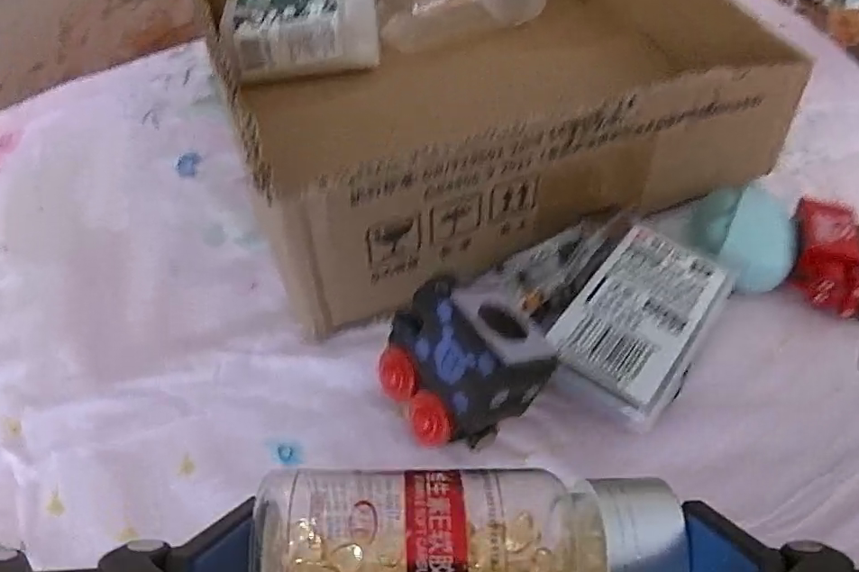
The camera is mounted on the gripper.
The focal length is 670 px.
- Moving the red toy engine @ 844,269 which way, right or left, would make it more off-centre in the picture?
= right
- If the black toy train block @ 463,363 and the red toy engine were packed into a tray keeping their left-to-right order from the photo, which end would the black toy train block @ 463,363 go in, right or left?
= left
